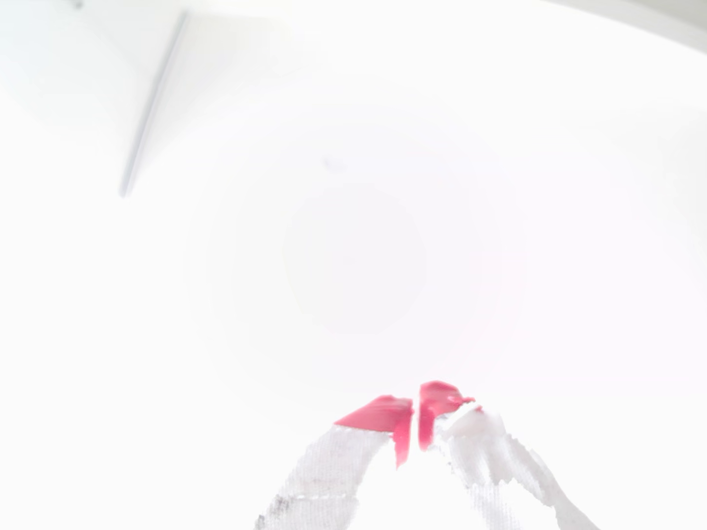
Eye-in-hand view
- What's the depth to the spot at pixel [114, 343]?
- 0.236 metres
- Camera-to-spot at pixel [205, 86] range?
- 0.236 metres
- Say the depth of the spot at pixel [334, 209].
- 0.236 metres
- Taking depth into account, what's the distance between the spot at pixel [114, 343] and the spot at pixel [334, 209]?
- 0.108 metres
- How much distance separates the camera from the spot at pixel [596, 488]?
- 0.222 metres
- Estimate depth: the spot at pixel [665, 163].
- 0.230 metres
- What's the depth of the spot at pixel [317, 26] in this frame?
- 0.240 metres
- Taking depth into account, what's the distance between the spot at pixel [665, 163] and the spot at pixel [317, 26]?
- 0.162 metres
